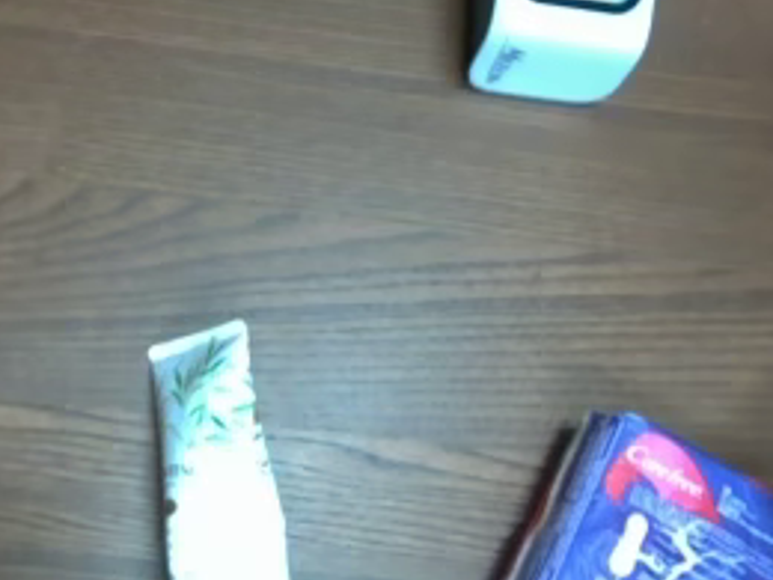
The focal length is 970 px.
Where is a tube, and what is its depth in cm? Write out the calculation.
Position in the image: (227, 539)
Opposite edges: (171, 566), (284, 553)
Size in the image = sqrt((284 - 171)^2 + (566 - 553)^2) = 114 px
Physical size ≈ 5.2 cm
Depth = focal length * physical size / size in the image = 970 * 5.2 / 114 = 44.2 cm
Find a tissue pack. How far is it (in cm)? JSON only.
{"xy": [661, 572], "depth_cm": 45.7}
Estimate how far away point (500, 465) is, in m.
0.519
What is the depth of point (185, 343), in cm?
48.2
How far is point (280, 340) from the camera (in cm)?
51.6
